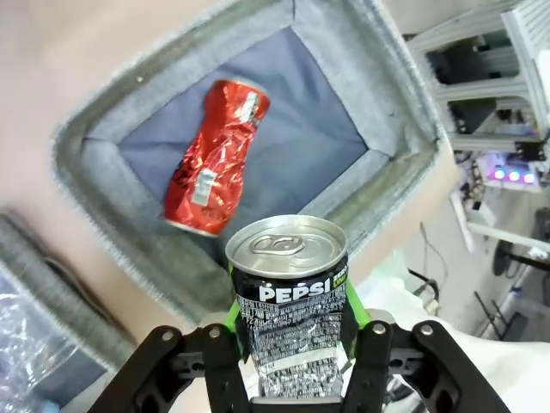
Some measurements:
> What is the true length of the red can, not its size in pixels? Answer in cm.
12.0 cm
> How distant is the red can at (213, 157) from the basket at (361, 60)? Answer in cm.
18.8 cm
